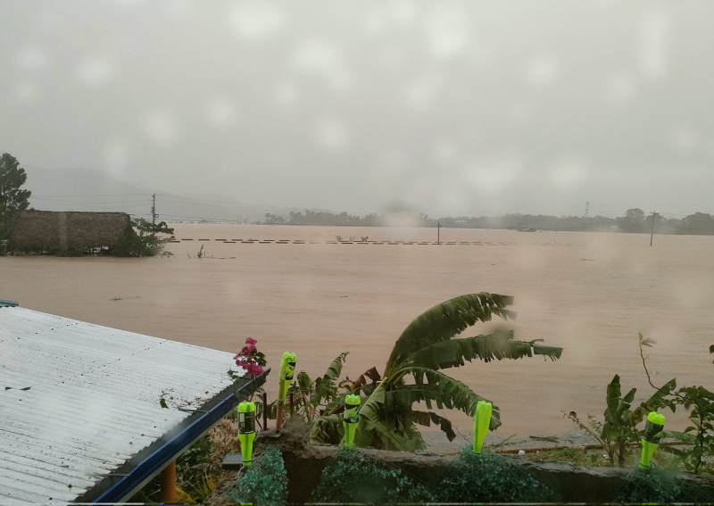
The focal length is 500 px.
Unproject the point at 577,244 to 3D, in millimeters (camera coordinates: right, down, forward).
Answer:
(28725, -1161, 65375)

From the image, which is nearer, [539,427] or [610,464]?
[610,464]

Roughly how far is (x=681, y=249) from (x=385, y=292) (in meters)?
49.7

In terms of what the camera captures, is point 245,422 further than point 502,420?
No

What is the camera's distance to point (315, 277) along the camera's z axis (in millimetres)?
23688

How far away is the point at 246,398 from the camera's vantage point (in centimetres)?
406

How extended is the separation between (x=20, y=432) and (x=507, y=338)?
11.8 ft

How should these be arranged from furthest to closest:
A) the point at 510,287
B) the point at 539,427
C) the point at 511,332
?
1. the point at 510,287
2. the point at 539,427
3. the point at 511,332

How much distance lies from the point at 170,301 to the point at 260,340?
6.32 m

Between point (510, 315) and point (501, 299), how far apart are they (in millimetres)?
202

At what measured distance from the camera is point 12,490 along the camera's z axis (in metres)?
2.41

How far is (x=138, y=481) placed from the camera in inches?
107

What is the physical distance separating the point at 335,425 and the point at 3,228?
3152 cm

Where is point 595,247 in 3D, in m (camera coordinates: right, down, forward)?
(27.11, -0.61, 57.09)

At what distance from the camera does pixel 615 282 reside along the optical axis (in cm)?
2433

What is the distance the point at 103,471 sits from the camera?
2635 mm

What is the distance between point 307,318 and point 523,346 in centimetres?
984

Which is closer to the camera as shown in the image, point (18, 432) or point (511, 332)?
point (18, 432)

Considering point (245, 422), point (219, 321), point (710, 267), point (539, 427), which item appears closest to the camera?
point (245, 422)

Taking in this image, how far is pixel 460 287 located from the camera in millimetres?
21344

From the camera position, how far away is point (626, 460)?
3.54 metres

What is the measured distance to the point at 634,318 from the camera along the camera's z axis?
1541cm

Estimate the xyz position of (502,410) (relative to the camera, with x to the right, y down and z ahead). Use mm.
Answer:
(2099, 2259, 7230)
